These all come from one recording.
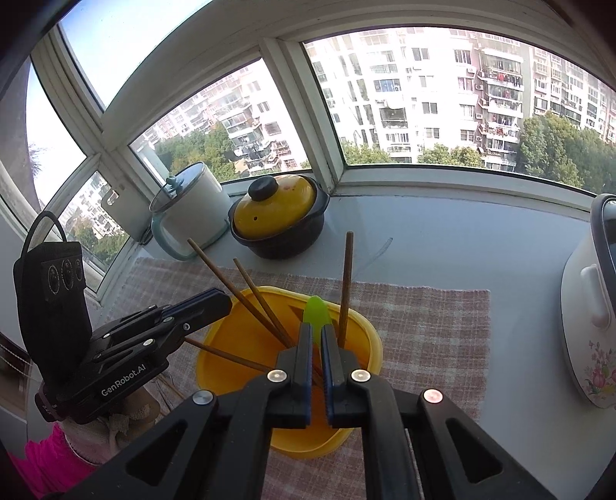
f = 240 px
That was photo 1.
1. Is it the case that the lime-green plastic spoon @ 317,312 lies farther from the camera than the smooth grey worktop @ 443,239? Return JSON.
{"estimate": false}
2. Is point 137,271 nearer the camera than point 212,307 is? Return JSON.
{"estimate": false}
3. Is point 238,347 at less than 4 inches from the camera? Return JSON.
{"estimate": false}
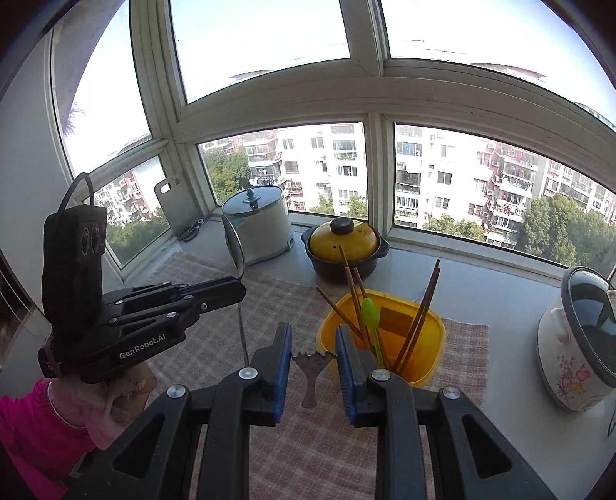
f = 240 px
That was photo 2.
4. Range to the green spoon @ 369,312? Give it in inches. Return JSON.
{"estimate_in": 11.4}
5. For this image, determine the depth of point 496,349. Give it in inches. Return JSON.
{"estimate_in": 12.7}
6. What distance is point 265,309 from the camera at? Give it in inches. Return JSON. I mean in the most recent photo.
{"estimate_in": 19.5}
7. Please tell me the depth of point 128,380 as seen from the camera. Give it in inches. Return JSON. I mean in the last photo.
{"estimate_in": 4.9}
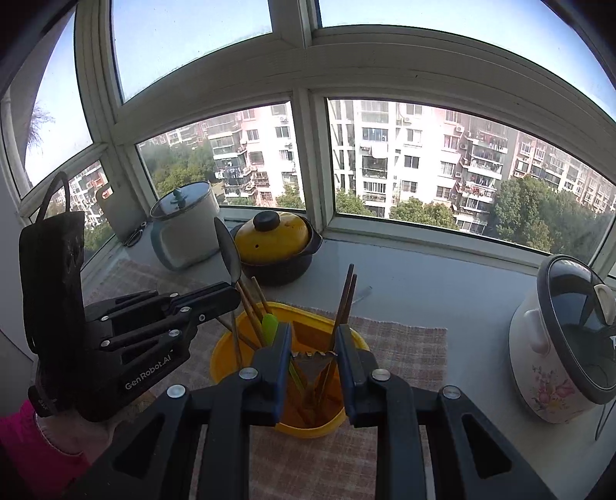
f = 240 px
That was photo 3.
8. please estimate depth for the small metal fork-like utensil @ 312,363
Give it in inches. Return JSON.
{"estimate_in": 5.4}
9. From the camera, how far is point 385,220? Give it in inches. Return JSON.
{"estimate_in": 21.0}
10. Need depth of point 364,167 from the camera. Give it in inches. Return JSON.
{"estimate_in": 18.1}
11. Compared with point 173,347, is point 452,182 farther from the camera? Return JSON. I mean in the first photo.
{"estimate": true}
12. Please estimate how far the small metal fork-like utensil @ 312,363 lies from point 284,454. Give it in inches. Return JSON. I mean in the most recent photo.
{"estimate_in": 8.6}
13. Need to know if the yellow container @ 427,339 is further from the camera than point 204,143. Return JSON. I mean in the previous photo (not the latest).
{"estimate": false}
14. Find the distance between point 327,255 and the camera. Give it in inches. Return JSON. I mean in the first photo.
{"estimate_in": 15.2}
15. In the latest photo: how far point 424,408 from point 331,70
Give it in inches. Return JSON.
{"estimate_in": 17.0}
